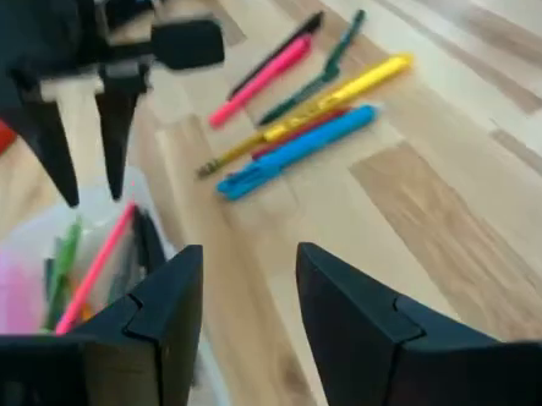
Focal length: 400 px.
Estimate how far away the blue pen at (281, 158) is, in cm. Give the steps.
Actual size ≈ 13.3 cm
Opposite edges: (222, 193), (373, 106)
Apparent size = √((373 − 222)² + (193 − 106)²) = 174 px
Depth = focal length × actual size / apparent size = 400 × 13.3 / 174 = 30.6 cm
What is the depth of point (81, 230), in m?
0.332
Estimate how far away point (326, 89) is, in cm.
34.9
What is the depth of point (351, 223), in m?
0.263
